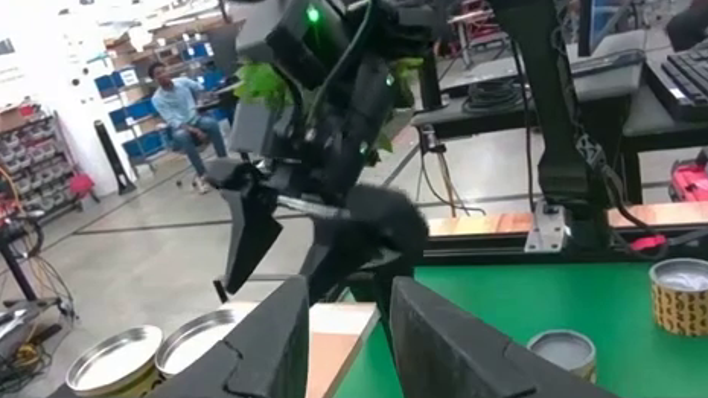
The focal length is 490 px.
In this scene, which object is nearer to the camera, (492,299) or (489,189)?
(492,299)

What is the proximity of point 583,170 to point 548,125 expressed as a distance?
0.073 metres

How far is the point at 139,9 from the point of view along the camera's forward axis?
488.4 cm

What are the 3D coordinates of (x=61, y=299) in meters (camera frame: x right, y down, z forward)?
(-1.904, 0.654, 3.013)

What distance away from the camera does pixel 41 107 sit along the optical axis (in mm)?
4587

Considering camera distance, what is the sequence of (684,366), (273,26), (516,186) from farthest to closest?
(516,186)
(684,366)
(273,26)

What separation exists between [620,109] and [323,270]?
88.2cm

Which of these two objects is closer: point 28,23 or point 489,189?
point 489,189

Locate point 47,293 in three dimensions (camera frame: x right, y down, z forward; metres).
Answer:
(-2.113, 0.652, 3.184)

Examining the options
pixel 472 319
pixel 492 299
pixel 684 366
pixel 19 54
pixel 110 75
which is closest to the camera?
pixel 472 319

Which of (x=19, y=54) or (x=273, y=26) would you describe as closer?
(x=273, y=26)

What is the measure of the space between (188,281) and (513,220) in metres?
2.511

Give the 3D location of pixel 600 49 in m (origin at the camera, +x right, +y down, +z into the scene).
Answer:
(0.598, -0.364, 1.273)

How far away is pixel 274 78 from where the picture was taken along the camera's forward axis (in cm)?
35.0

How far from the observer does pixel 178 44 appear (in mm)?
5093

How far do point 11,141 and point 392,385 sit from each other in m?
5.074

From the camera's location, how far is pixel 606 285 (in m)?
0.685

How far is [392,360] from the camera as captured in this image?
64.6cm

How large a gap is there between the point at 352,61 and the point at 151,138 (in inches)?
213.30

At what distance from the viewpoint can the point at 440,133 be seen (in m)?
1.239

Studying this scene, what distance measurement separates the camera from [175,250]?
356.9 cm

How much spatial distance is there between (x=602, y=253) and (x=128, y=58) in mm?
5297

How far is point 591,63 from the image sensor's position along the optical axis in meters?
1.160
